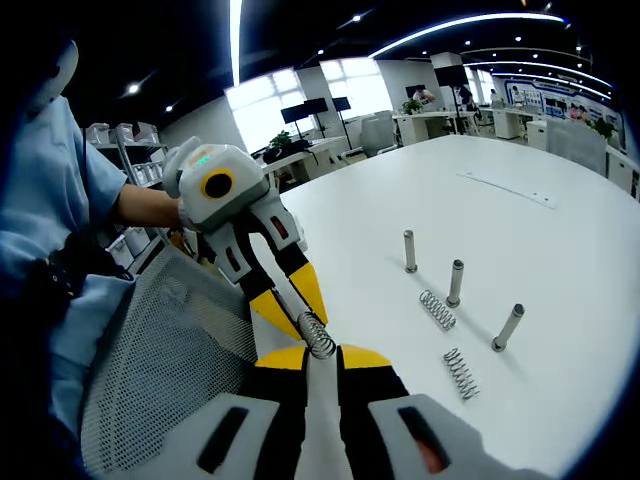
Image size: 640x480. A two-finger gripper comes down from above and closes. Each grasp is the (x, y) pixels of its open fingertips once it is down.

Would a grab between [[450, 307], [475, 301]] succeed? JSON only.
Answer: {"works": false, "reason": "misses"}

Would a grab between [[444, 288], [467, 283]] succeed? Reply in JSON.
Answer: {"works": true}

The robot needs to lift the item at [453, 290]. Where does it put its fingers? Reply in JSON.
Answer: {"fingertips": [[446, 281], [465, 288]]}

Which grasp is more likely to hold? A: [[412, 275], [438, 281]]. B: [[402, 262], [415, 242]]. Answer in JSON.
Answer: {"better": "B", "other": "misses"}

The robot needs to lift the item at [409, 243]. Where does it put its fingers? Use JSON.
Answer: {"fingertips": [[392, 258], [426, 246]]}

